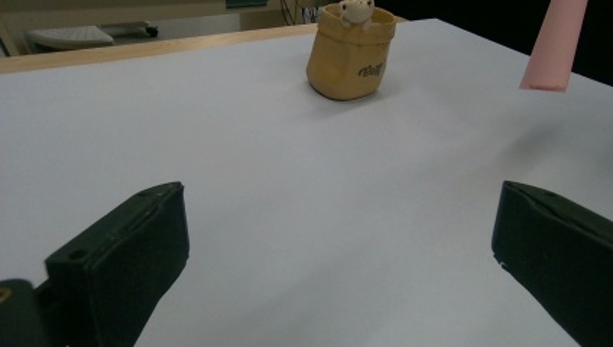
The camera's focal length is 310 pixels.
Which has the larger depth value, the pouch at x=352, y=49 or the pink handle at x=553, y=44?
the pouch
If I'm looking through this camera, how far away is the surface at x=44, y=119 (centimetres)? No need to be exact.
25 centimetres
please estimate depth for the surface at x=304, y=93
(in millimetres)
336 millimetres
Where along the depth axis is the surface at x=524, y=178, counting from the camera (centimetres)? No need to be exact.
27 centimetres
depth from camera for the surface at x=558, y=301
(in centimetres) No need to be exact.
7 centimetres
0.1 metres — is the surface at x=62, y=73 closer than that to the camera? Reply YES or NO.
NO
